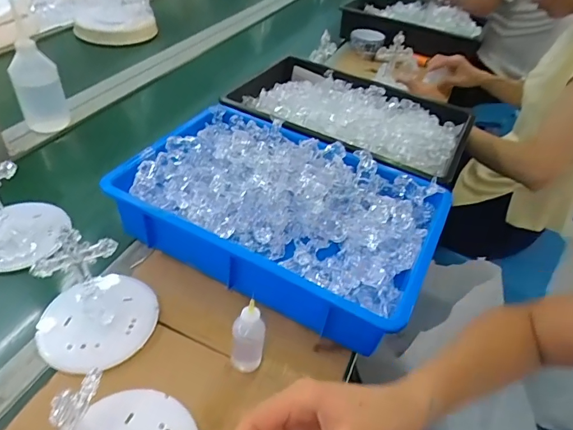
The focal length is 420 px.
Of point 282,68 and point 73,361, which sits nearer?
point 73,361

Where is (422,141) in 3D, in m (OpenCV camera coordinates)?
(0.225, -0.122, 0.694)

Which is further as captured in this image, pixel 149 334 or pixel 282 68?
pixel 282 68

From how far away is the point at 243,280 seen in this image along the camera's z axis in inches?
20.02

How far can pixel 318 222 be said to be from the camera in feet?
1.943

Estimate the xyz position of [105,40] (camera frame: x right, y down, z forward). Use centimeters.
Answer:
(-50.1, -48.3, 116.2)

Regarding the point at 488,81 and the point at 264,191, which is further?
the point at 488,81

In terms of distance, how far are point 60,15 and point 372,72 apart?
941 mm

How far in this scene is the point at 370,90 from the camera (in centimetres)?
83.6

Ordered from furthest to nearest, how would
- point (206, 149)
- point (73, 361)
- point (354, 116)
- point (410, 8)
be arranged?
point (410, 8) > point (354, 116) > point (206, 149) > point (73, 361)

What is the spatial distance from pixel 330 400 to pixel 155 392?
0.804ft

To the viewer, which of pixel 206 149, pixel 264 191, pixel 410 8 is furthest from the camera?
pixel 410 8

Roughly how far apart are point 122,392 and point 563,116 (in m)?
0.825

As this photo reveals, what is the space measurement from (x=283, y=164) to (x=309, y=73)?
391 millimetres

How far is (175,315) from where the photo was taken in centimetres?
50.7

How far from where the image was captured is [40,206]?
2.022 ft

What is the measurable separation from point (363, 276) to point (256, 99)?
439mm

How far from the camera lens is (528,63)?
1.560 m

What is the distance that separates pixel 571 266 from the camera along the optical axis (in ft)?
4.968

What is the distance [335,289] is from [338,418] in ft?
0.866

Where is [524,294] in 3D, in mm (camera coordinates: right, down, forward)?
(574, 191, 1014)

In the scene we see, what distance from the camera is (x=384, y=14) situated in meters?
1.248

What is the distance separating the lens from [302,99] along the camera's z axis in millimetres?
784
